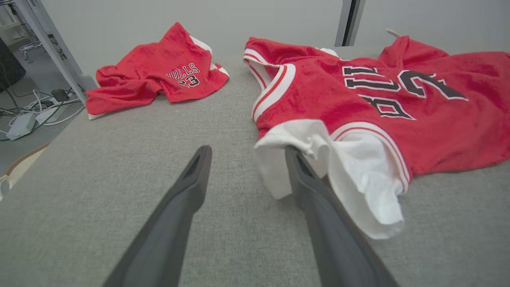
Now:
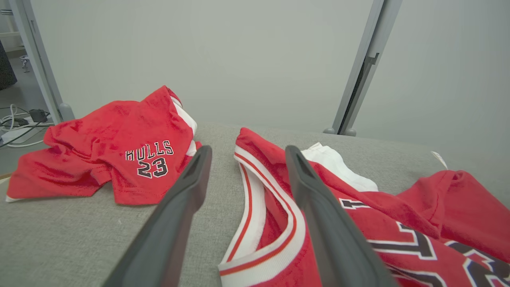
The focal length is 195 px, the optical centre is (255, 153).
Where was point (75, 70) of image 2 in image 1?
[85, 40]
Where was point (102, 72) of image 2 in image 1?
[109, 37]
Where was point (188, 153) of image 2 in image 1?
[210, 69]
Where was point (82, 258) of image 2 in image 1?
[161, 129]
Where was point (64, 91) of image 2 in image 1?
[80, 63]
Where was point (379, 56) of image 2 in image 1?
out of view
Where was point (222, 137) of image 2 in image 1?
[234, 60]
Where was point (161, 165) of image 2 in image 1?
[193, 79]
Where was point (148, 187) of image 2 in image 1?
[189, 90]
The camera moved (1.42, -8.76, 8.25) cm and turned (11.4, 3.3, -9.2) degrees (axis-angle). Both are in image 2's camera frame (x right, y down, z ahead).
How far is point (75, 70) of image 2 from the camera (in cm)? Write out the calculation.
Match in image 1: (85, 40)
Lens distortion: too large to triangulate
Depth ≈ 61.7 cm
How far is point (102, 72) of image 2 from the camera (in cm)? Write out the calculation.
Match in image 1: (109, 37)
Lens distortion: too large to triangulate
Depth ≈ 62.0 cm
